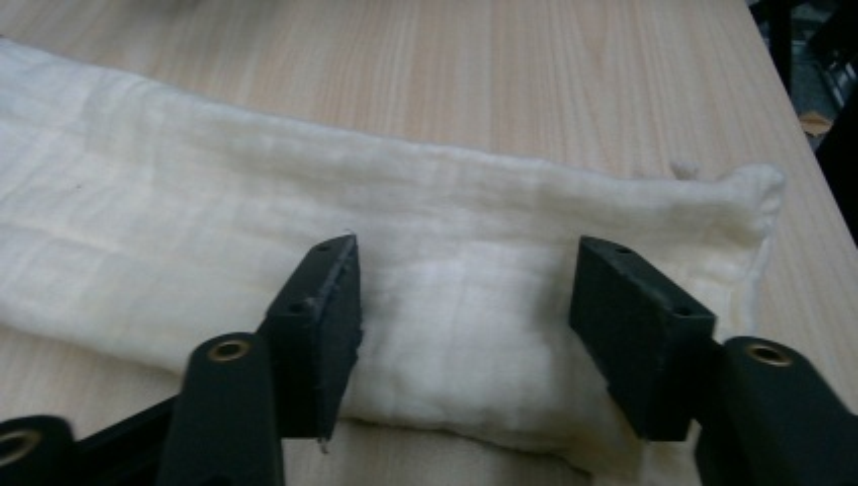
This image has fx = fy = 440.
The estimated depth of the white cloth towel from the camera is 11.6 centimetres.
